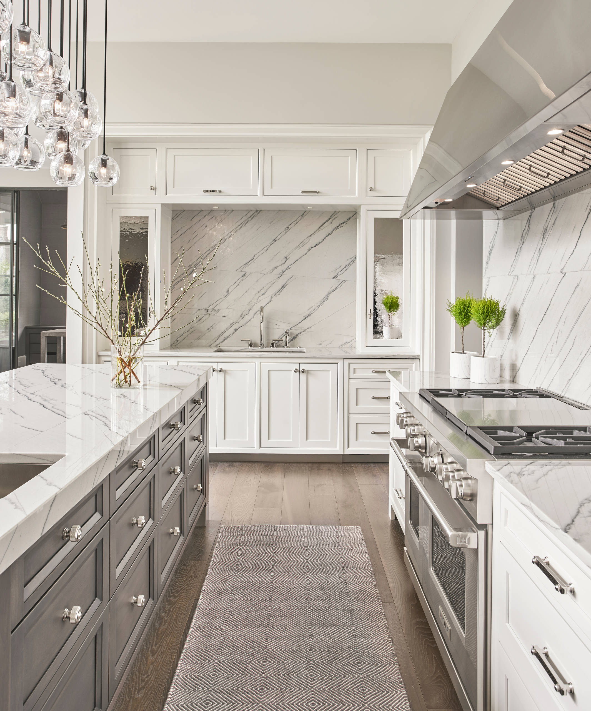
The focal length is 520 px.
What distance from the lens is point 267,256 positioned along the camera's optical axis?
4.61m

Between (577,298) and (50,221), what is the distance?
5602mm

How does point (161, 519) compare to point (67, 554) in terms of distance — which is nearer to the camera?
point (67, 554)

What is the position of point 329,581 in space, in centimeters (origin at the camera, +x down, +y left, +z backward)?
(101, -15, -235)

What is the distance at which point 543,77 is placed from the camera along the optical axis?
44.2 inches

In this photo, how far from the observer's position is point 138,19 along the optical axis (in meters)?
3.56

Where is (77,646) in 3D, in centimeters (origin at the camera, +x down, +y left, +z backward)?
(65, 49, -118)

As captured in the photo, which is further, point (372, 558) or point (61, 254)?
point (61, 254)

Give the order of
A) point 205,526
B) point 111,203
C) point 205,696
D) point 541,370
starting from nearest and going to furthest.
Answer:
point 205,696
point 541,370
point 205,526
point 111,203

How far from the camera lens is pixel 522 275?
2541 millimetres

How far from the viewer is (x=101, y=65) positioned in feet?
13.0

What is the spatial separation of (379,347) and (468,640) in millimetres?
2858

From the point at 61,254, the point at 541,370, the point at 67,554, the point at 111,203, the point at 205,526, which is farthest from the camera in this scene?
the point at 61,254

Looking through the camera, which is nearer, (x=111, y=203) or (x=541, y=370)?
(x=541, y=370)

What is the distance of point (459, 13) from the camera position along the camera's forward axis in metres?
3.46

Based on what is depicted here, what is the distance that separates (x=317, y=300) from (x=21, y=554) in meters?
3.90

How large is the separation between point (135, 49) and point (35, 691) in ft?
13.6

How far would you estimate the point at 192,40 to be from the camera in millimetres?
3852

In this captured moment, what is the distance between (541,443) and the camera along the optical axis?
1449 mm

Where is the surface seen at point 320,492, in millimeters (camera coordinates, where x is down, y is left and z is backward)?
(916, -164, -3508)

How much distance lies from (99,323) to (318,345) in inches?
110

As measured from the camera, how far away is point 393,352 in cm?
412

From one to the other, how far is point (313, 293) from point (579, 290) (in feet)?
9.13
